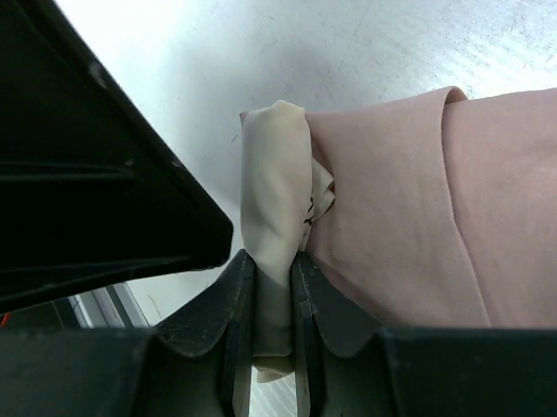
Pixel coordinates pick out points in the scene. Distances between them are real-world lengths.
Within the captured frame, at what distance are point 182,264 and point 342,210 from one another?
0.058 m

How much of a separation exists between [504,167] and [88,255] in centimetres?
10.8

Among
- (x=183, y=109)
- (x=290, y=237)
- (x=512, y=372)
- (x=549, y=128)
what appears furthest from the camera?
(x=183, y=109)

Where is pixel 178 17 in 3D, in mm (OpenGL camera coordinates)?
(-50, 96, -206)

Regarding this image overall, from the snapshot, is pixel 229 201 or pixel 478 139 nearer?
pixel 478 139

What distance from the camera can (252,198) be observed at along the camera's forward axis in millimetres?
135

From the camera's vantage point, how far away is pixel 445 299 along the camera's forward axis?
120 mm

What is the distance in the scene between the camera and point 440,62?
0.128m

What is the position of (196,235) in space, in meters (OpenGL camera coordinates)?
(-0.021, -0.007, -0.107)

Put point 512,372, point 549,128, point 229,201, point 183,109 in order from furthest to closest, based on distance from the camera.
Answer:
point 183,109 > point 229,201 > point 549,128 > point 512,372

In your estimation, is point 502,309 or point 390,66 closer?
point 502,309

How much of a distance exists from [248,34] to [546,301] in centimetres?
14.5

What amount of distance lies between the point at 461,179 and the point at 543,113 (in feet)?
0.087

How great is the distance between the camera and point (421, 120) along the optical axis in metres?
0.126

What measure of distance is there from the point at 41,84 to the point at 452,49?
0.111 meters

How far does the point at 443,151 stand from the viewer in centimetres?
12.3

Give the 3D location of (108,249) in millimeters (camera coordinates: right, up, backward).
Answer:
(-38, -9, -93)

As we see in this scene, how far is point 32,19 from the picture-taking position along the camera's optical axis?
0.074 metres

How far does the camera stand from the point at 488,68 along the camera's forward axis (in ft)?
0.391

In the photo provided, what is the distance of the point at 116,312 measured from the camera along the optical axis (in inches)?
8.63

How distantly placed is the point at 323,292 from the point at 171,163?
4.7cm

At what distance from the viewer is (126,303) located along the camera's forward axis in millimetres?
215

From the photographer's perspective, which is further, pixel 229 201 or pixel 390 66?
pixel 229 201
